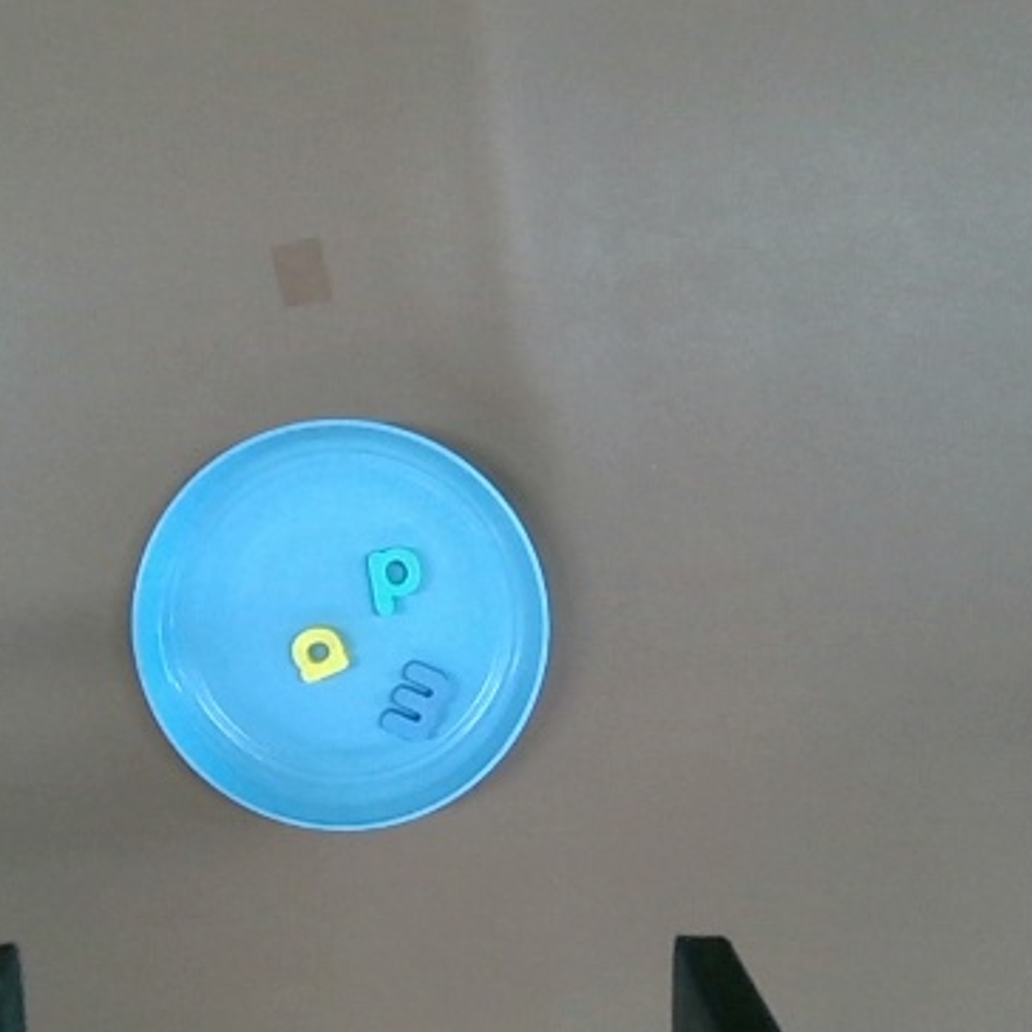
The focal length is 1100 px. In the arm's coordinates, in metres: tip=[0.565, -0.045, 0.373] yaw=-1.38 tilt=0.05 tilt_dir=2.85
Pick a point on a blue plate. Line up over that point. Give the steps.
Blue plate: at (236, 559)
Spot straight below the gripper: (418, 575)
Error right in the image ≈ -0.088 m
Error up in the image ≈ 0.009 m
Image right, in the arm's axes = (cos(yaw), sin(yaw)) = (cos(-1.38), sin(-1.38)) = (0.190, -0.982)
Image up, in the arm's axes = (-sin(yaw), cos(yaw)) = (0.982, 0.190)
Move = error right * image right + error up * image up = -0.088 * (0.190, -0.982) + 0.009 * (0.982, 0.190) = (-0.008, 0.088) m
New position = tip + move = (0.565, -0.045) + (-0.008, 0.088) = (0.557, 0.043) m
Distance to move = sqrt((-0.008)^2 + 0.088^2) = 0.088 m
Lined up already (within 0.02 m)? 0.088 >= 0.02, so no
